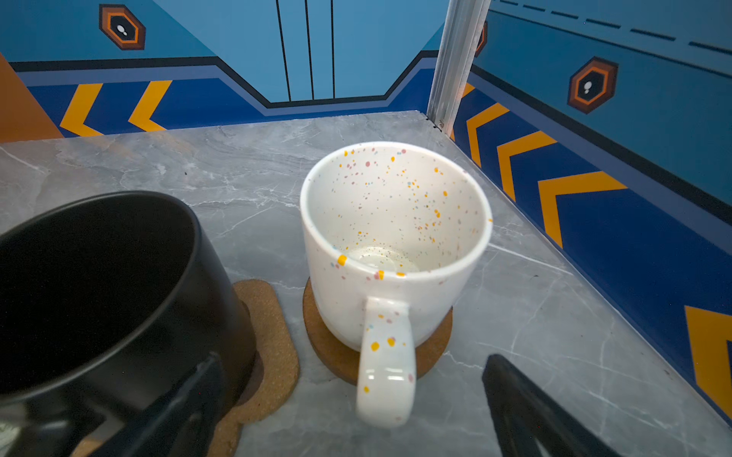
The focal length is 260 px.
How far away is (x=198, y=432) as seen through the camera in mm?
82

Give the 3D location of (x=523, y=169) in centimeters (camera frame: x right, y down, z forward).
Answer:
(22.4, -6.5, 34.6)

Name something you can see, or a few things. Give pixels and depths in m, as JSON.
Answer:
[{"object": "brown disc coaster", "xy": [328, 347], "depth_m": 0.166}, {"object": "speckled cup", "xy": [396, 237], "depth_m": 0.196}, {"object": "paw coaster", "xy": [273, 336], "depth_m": 0.174}, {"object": "black cup", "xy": [99, 285], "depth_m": 0.133}]

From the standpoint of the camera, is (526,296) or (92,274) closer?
(92,274)

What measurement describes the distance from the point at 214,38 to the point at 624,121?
0.472 meters

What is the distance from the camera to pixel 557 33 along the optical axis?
0.280 m

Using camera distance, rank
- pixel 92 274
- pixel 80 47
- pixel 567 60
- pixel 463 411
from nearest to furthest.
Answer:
1. pixel 92 274
2. pixel 463 411
3. pixel 567 60
4. pixel 80 47

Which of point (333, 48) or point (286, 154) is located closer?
point (286, 154)

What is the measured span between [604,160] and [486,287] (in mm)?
179

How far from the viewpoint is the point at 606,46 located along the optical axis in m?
0.240

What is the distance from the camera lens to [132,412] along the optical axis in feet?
0.303

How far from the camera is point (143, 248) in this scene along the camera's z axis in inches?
5.49

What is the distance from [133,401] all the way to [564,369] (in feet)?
0.777

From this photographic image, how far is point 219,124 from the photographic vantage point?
0.410 metres

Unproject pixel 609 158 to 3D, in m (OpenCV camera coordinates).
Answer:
(0.246, -0.057, 0.250)

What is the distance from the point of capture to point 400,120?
16.62 inches

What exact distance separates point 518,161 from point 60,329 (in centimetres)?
44.4

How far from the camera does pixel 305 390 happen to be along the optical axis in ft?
0.523
